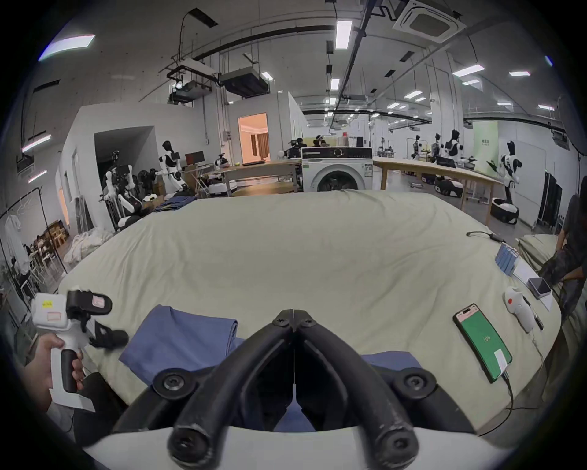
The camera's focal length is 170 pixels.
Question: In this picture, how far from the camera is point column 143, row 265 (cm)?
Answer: 42 centimetres

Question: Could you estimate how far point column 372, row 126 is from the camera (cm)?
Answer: 593 centimetres

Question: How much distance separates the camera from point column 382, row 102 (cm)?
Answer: 552 centimetres

